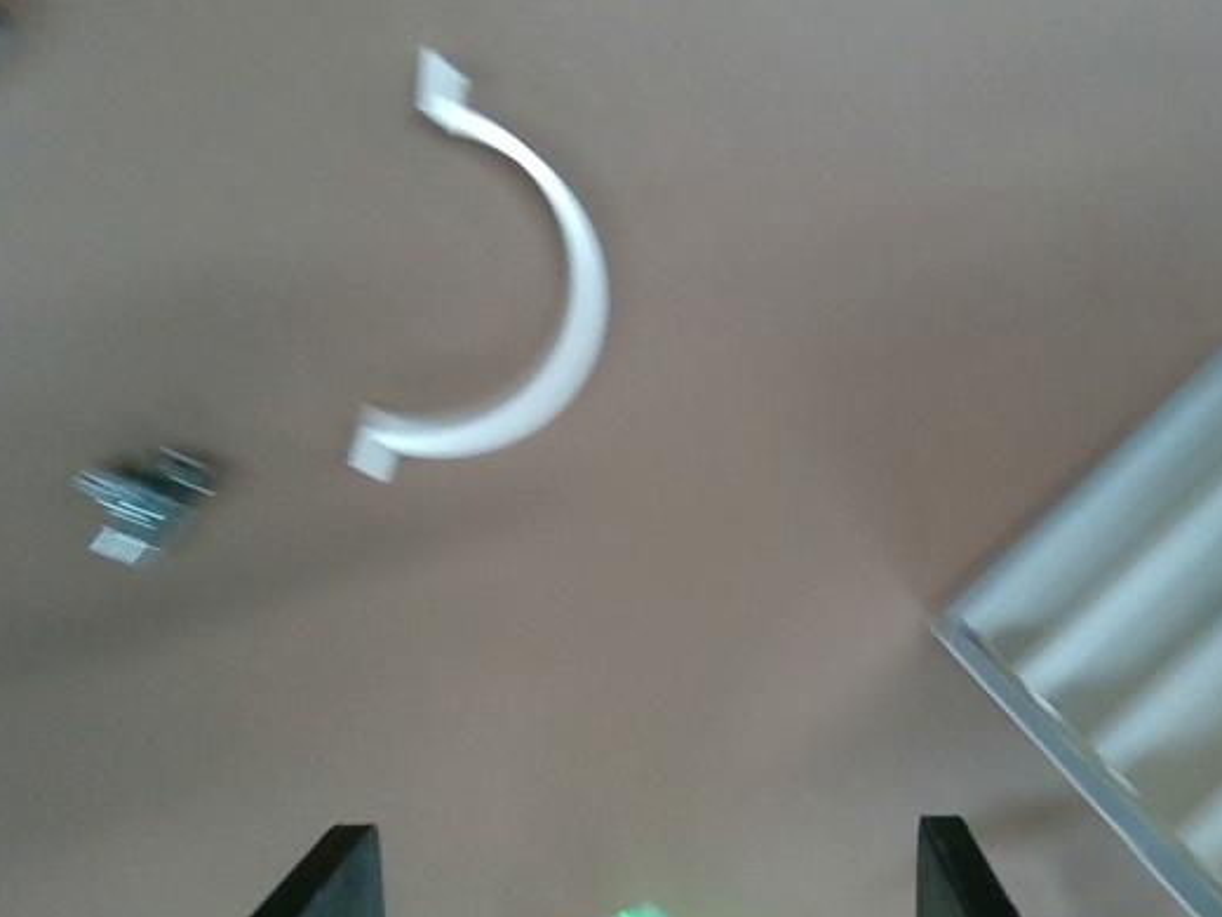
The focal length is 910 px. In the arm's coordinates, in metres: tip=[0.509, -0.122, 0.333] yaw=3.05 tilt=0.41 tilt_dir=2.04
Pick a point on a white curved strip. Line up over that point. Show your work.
White curved strip: at (487, 429)
Where the gripper would land: (535, 348)
Offset right in the picture: about -0.029 m
Offset up in the picture: about -0.037 m
Picture right, in the arm's axes = (cos(yaw), sin(yaw)) = (cos(3.05), sin(3.05)) = (-0.996, 0.091)
Picture up, in the arm's axes = (-sin(yaw), cos(yaw)) = (-0.091, -0.996)
Move = offset right * picture right + offset up * picture up = -0.029 * (-0.996, 0.091) + (-0.037) * (-0.091, -0.996) = (0.032, 0.034) m
Target = tip + move = (0.509, -0.122) + (0.032, 0.034) = (0.541, -0.088) m
Distance to move = sqrt(0.032^2 + 0.034^2) = 0.047 m
Lined up before the move (within 0.02 m)? 0.047 >= 0.02, so no
